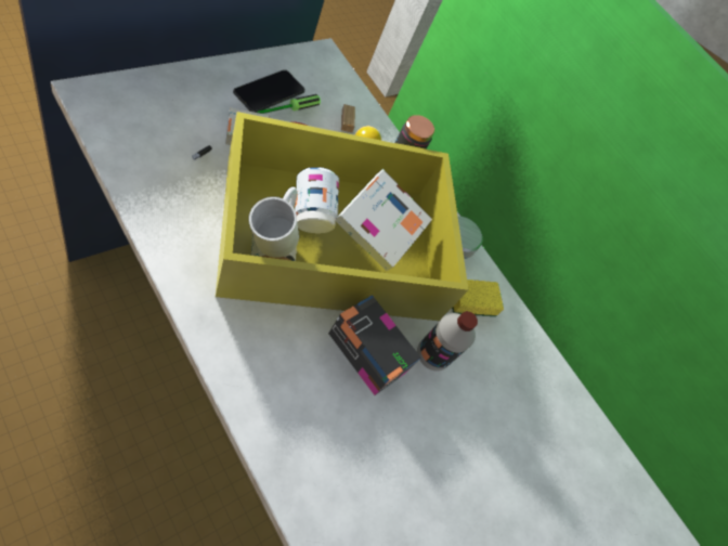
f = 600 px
Input: Pixel (138, 298) and the bottle at pixel (447, 340): which one is nearer to the camera? Answer in a sentence.
Output: Between pixel (138, 298) and the bottle at pixel (447, 340), the one closer to the camera is the bottle at pixel (447, 340).
Input: distance from camera to the phone at pixel (269, 91)? Answer in a sentence.
Output: The range from the camera to the phone at pixel (269, 91) is 123.8 centimetres.
Input: Quick one: depth of the box at pixel (384, 220)? Answer in a sentence.
Output: From the viewpoint of this photo, the box at pixel (384, 220) is 103.6 centimetres away.
Input: How far does the jar at pixel (316, 200) lie from the point of view of this shot? Answer in a sentence.
Output: The jar at pixel (316, 200) is at a depth of 100.4 centimetres.
